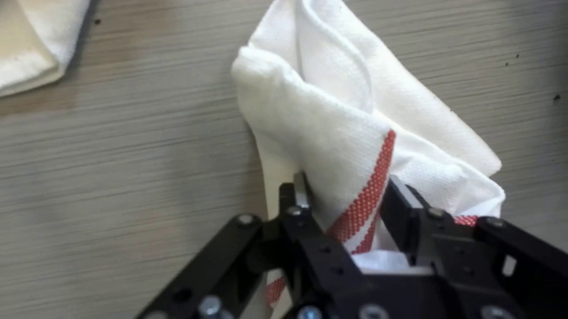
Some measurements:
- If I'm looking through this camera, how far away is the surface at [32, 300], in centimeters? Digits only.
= 19.7
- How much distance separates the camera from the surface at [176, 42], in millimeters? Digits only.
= 163
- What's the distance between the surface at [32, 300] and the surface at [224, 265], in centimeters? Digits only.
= 17.8
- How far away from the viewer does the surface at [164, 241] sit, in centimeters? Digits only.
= 19.0
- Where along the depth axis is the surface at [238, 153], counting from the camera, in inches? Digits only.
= 7.1
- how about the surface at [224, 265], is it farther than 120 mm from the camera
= nope
